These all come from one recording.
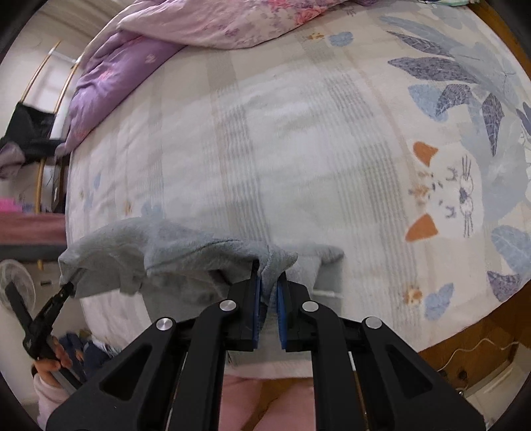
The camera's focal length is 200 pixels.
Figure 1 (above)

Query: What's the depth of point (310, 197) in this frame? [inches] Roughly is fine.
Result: around 12 in
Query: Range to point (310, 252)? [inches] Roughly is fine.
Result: around 12 in
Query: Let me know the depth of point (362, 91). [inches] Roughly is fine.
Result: around 11 in
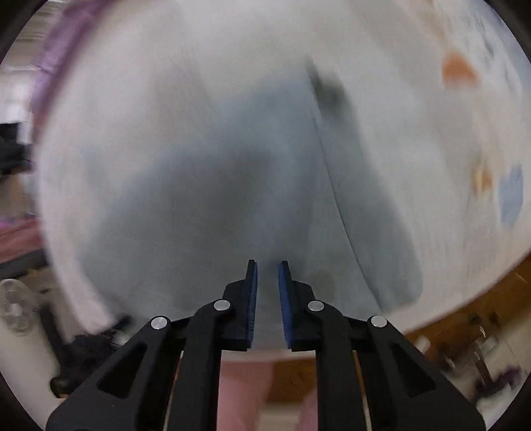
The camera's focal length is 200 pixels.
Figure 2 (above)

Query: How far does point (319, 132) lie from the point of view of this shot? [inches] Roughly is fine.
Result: around 6 in
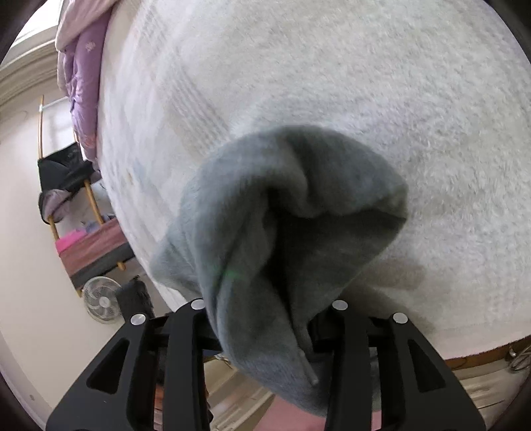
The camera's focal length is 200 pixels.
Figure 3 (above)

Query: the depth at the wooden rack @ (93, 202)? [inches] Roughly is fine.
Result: around 46 in
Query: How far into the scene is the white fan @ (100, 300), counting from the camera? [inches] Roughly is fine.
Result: around 40 in
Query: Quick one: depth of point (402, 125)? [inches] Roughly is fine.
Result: around 3 in
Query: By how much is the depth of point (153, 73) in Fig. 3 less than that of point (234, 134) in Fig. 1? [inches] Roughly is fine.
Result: 5 in
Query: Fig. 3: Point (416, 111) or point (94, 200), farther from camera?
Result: point (94, 200)
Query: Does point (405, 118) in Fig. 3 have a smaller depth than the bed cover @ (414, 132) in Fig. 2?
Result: yep
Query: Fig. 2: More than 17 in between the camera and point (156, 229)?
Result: nope
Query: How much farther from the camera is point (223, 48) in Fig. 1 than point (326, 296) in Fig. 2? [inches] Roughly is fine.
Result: 8 in
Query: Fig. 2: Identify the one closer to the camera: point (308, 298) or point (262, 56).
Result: point (308, 298)
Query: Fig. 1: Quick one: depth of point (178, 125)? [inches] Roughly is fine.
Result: around 16 in
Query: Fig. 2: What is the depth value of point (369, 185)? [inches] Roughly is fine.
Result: around 6 in
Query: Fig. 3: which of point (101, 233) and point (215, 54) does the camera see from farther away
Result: point (101, 233)
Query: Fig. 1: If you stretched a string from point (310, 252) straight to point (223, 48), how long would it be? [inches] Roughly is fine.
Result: around 20 in
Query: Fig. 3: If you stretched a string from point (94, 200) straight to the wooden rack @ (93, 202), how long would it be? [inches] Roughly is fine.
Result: around 1 in
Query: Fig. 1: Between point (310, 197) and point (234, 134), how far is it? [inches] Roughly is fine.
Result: around 7 in
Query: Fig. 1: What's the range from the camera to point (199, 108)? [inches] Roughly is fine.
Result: around 16 in
